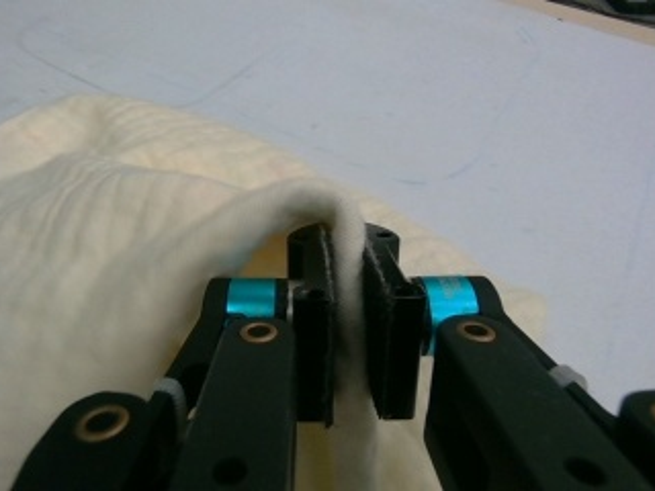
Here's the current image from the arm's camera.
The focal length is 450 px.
Q1. Which is closer to where the photo was taken from, the spot at pixel x=482, y=246 or the spot at pixel x=353, y=432? Use a full sentence.
A1. Checking the spot at pixel x=482, y=246 against the spot at pixel x=353, y=432, the one with less depth is the spot at pixel x=353, y=432.

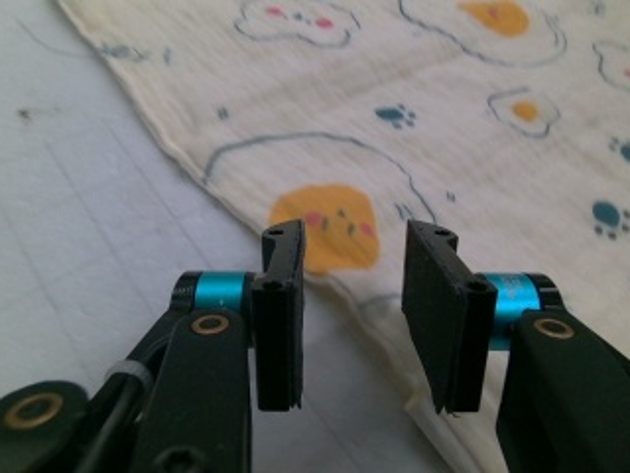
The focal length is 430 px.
Q2. Which is closer to where the photo was taken from, the spot at pixel x=317, y=22 or the spot at pixel x=390, y=247? Use a full sentence.
A2. Checking the spot at pixel x=317, y=22 against the spot at pixel x=390, y=247, the one with less depth is the spot at pixel x=390, y=247.

